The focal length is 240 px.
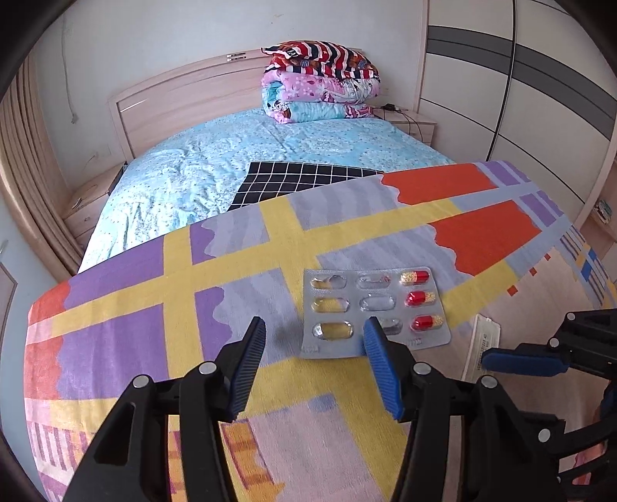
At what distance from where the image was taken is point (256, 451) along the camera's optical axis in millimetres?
90

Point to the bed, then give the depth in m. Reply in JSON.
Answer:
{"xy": [216, 155], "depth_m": 0.907}

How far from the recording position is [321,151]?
0.88 metres

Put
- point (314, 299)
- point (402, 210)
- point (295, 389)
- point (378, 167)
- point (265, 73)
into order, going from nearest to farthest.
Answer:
1. point (295, 389)
2. point (314, 299)
3. point (402, 210)
4. point (378, 167)
5. point (265, 73)

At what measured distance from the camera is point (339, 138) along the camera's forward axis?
97.3 centimetres

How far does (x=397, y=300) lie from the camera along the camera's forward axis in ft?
0.47

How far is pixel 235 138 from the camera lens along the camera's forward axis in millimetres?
1018

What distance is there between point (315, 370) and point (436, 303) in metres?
0.09

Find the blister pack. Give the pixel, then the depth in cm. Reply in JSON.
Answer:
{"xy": [374, 309], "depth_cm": 14.1}

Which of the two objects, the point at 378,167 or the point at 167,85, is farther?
the point at 167,85

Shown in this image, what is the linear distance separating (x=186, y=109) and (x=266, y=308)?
1657 mm

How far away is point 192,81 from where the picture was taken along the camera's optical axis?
1.01m

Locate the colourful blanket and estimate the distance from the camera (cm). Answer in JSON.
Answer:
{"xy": [154, 294], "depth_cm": 14.5}

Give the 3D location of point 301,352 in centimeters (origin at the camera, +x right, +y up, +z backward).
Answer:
(-0.8, -4.9, -12.5)

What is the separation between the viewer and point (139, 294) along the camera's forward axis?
0.14m

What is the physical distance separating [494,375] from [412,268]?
9.8 centimetres

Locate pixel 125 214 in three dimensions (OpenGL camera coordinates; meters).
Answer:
(-0.721, 0.187, -0.675)

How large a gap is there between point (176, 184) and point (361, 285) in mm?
889

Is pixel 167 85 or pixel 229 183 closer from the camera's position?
pixel 229 183

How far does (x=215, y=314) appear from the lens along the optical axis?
0.14 m
